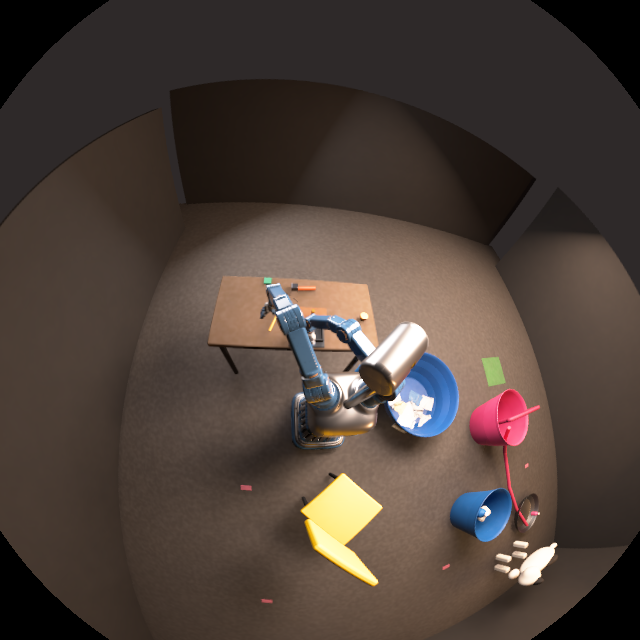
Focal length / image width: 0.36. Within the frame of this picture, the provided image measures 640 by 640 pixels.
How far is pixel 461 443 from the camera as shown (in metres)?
2.07

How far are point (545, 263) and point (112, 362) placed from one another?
6482 millimetres

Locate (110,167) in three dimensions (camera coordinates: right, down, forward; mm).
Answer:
(-1879, -1367, 1117)

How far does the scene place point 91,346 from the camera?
1.29 metres

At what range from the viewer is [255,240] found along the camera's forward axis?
3.13 meters

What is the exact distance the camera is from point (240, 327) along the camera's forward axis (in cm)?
151.4

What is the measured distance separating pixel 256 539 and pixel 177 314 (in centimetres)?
251.6

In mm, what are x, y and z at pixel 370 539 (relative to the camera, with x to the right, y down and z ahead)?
(483, 2100, 1458)

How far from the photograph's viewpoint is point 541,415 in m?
2.35

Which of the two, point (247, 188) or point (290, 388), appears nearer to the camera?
point (290, 388)

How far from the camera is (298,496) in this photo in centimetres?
164.1

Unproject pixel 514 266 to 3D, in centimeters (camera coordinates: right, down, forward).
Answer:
(405.3, -111.5, 351.7)

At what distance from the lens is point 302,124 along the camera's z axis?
2.49 meters

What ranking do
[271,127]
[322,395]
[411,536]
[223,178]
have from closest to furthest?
[322,395] → [411,536] → [271,127] → [223,178]

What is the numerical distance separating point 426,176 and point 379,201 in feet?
3.31

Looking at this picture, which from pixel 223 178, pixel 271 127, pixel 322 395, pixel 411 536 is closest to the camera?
pixel 322 395

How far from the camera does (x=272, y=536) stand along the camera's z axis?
1.39m

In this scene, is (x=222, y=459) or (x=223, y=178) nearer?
(x=222, y=459)

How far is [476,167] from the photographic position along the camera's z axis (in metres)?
2.85

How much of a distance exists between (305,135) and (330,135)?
37.1cm

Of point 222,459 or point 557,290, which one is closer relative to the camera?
point 222,459

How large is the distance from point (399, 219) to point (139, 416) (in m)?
5.10

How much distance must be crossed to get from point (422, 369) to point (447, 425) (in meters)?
0.69
